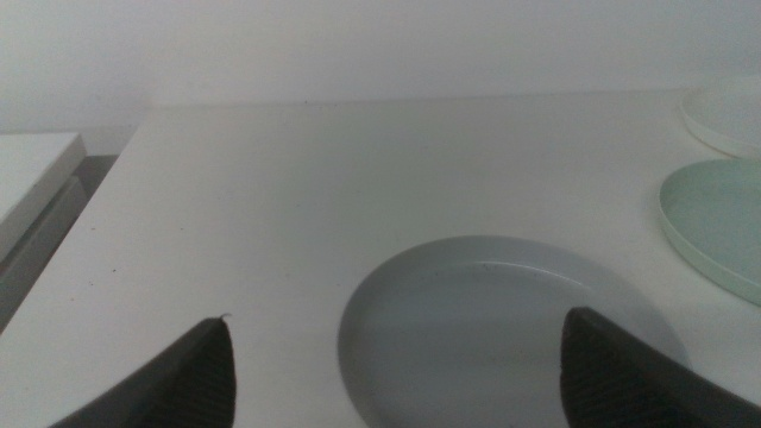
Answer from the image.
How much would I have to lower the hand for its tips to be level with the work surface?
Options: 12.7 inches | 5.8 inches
5.8 inches
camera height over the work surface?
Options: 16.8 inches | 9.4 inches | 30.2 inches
9.4 inches
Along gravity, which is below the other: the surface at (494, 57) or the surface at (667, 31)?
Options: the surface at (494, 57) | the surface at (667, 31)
the surface at (494, 57)
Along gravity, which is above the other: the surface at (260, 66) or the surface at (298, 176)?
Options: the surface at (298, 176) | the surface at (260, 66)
the surface at (260, 66)
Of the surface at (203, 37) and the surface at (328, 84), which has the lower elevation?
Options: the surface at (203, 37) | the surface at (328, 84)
the surface at (328, 84)
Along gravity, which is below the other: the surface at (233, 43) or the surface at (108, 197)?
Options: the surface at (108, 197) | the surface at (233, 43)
the surface at (108, 197)
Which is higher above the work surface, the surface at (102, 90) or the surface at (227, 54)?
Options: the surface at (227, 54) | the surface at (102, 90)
the surface at (227, 54)
